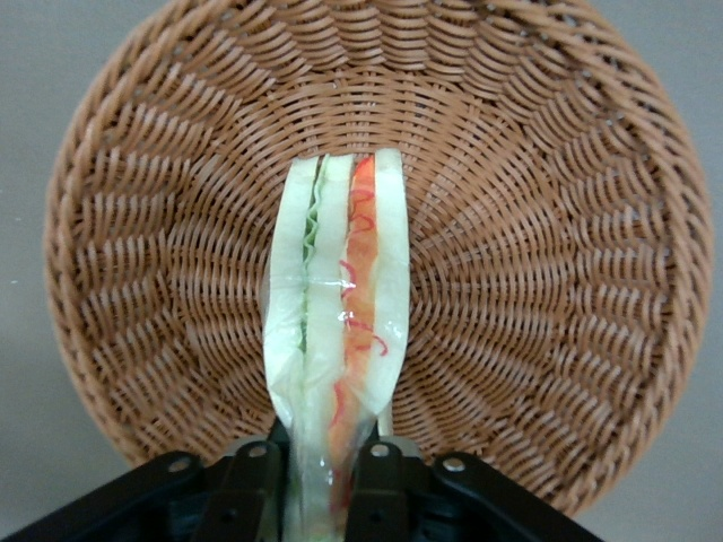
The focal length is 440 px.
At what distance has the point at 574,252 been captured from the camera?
22.4 cm

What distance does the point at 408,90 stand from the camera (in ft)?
0.684

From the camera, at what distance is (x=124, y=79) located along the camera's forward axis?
17.2 cm

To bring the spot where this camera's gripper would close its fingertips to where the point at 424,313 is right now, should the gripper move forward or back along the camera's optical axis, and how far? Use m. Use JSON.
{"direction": "forward", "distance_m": 0.069}

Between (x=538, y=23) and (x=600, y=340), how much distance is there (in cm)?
14.7

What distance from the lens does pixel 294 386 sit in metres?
0.131

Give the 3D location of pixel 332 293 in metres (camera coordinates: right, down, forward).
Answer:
(-0.010, 0.005, 0.144)

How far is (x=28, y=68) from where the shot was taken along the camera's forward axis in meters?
0.227

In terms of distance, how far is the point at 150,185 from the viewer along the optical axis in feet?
0.696

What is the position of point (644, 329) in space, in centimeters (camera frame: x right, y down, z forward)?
(12.6, 2.4, 19.7)

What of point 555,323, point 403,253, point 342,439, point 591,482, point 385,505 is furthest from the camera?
point 555,323

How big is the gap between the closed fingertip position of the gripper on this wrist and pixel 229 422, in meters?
0.116

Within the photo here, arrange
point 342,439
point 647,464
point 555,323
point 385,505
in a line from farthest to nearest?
point 647,464, point 555,323, point 342,439, point 385,505

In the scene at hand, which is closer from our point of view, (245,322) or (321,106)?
(321,106)

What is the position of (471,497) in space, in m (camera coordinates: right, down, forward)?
(0.024, 0.049, 0.098)

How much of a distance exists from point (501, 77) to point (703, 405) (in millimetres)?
226

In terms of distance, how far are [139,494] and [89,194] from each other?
146mm

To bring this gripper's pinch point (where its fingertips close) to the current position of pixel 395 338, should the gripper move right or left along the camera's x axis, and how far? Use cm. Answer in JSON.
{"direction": "right", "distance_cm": 2.2}

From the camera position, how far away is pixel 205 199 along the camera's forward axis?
227 millimetres

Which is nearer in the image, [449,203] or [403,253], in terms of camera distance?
[403,253]

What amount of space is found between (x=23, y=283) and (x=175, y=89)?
0.164 m

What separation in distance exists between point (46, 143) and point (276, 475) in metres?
0.232

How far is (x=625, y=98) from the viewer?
0.162 metres

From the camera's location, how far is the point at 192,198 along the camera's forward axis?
0.226m

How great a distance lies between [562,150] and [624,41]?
52mm

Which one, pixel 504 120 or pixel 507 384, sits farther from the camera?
pixel 507 384

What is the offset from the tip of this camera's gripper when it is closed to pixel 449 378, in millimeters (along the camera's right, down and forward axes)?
(59, 4, 79)
